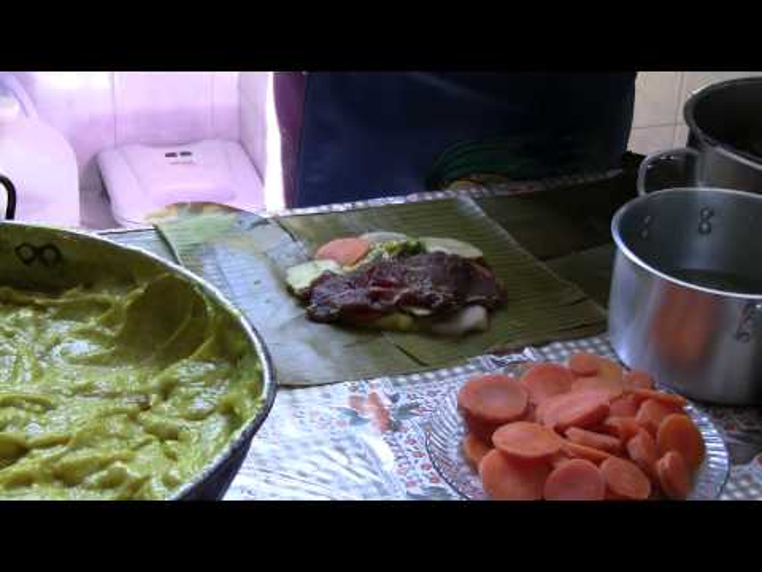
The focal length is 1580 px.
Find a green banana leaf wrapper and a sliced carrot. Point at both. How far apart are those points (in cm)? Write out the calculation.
Green banana leaf wrapper: at (373, 351), depth ≈ 116.7 cm
Sliced carrot: at (492, 399), depth ≈ 107.7 cm
Gap in the image plane ≈ 8.7 cm
Depth gap = 116.7 − 107.7 = 9.0 cm
Straight-line distance = √(gap in the image plane² + depth gap²) = √(8.7² + 9.0²) = 12.5 cm
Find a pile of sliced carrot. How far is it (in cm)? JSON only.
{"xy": [578, 436], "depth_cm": 104.3}
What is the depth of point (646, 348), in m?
1.132
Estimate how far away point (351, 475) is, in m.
1.048
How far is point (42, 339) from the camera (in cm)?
97.1
